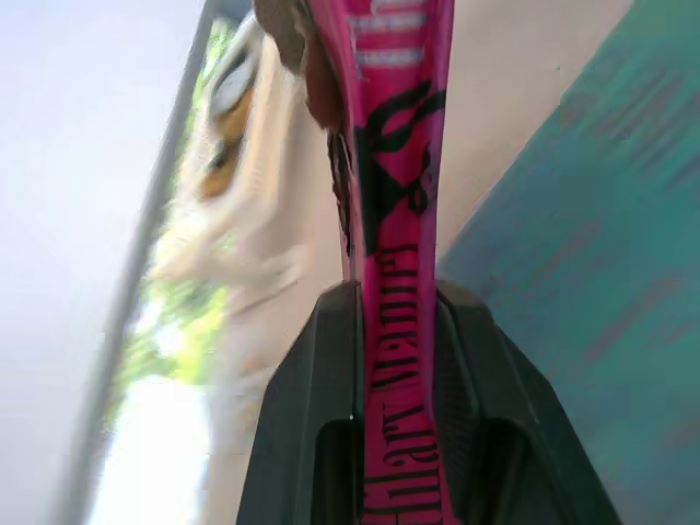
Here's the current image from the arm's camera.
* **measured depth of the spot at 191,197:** 50.9 centimeters
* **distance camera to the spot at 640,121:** 18.4 centimeters
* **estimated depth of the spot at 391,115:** 6.7 centimeters
